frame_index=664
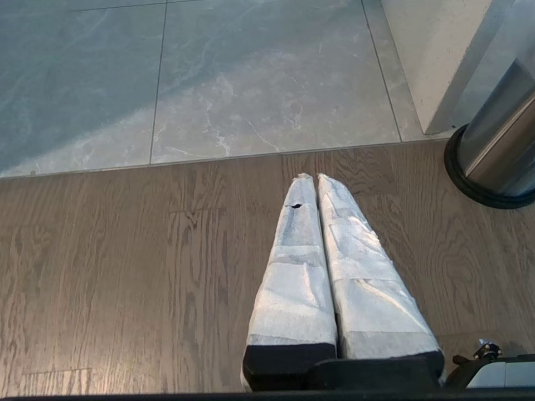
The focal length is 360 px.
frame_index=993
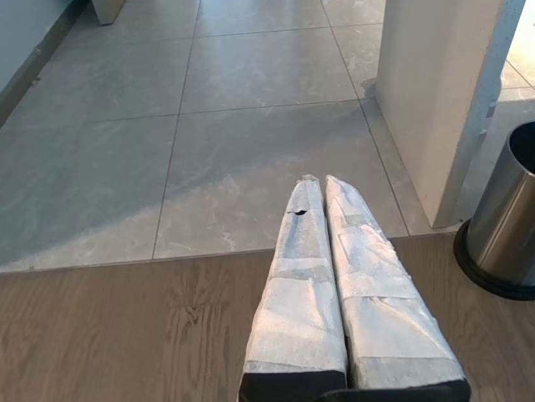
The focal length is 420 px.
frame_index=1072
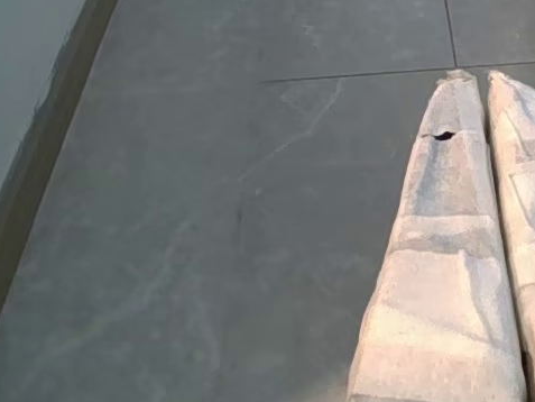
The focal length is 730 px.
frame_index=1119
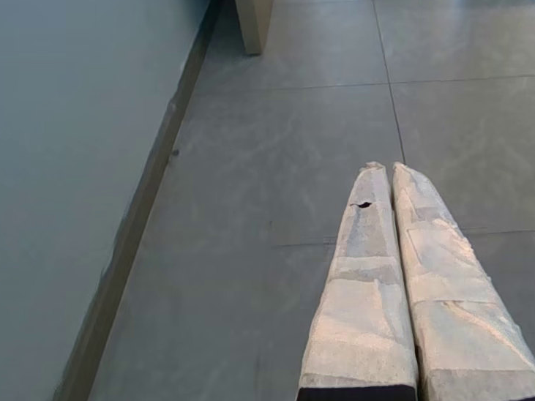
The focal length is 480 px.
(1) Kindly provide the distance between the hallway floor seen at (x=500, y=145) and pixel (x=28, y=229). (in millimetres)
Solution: 1017
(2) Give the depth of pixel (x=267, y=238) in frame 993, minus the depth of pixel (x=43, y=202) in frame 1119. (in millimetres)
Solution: 219
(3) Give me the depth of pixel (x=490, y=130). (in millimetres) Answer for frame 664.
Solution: 672
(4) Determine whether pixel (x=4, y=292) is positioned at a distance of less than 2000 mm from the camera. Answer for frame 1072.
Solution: yes
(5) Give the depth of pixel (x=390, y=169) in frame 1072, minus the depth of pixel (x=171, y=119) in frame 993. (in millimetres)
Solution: -409
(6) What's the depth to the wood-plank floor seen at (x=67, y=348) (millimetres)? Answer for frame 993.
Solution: 835
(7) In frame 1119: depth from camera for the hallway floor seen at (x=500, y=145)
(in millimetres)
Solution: 1130
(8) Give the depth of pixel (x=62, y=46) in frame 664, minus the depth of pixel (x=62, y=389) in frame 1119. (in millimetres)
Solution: 302
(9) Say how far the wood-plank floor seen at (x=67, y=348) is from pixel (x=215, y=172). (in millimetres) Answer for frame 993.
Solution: 576
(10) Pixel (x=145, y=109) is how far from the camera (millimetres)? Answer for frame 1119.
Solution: 1170
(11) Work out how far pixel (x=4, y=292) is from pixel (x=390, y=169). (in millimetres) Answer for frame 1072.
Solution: 507
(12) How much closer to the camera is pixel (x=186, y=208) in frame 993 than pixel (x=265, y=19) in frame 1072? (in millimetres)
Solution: 185
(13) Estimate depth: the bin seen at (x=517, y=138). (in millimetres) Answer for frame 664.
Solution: 625
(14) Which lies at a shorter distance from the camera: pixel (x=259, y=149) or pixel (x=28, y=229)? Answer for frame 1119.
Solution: pixel (x=28, y=229)
